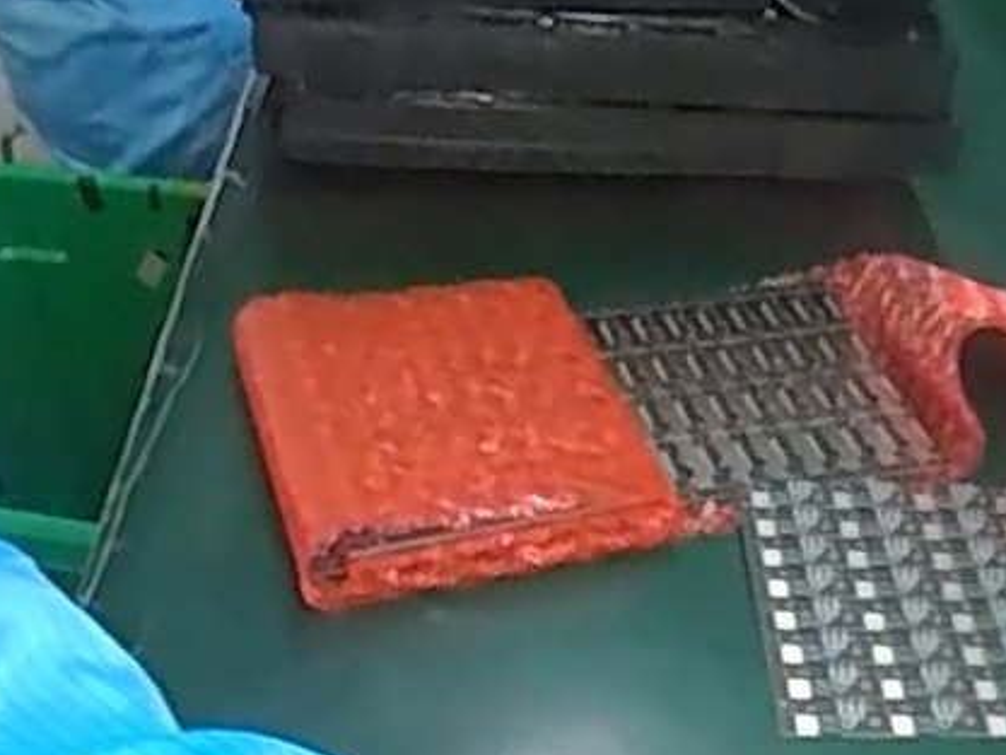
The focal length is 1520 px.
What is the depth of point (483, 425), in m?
0.462
